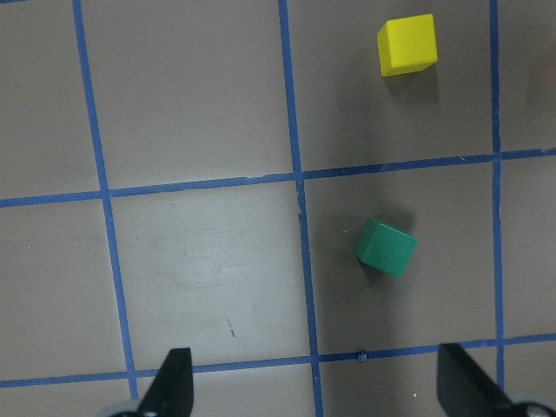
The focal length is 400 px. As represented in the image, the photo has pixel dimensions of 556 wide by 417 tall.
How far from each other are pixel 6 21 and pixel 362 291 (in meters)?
0.54

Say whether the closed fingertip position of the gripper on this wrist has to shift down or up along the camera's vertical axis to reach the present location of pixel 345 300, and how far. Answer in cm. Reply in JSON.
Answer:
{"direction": "down", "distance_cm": 5.7}

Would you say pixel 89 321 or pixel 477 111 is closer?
pixel 477 111

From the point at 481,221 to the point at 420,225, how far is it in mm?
75

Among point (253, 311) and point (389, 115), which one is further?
point (253, 311)

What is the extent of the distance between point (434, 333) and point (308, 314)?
0.16 meters

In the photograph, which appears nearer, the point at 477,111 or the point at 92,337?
the point at 477,111

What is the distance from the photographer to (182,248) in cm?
50.3

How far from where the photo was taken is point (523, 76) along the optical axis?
0.47m

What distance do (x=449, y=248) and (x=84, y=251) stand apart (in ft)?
1.49

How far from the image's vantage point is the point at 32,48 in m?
0.47

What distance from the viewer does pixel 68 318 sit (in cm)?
51.5

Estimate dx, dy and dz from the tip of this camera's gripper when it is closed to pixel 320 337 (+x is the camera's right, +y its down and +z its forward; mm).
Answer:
(39, 106, 358)

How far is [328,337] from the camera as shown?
0.52 meters

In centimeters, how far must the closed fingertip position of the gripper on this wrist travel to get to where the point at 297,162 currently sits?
34.8

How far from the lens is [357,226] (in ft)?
1.64

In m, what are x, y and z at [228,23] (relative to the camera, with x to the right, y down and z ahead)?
(-0.060, -0.216, 0.468)

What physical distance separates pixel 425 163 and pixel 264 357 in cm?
31.7

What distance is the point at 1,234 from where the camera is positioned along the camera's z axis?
50.0 centimetres

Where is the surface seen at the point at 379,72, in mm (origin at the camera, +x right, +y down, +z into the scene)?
(116, -162, 475)

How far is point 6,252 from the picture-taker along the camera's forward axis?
19.81 inches

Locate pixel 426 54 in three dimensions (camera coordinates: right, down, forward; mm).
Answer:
(155, -165, 426)

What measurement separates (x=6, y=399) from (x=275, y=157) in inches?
18.80

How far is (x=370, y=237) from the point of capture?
1.491 ft

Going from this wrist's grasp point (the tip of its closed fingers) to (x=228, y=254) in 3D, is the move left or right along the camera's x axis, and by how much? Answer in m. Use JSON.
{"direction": "left", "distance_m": 0.078}
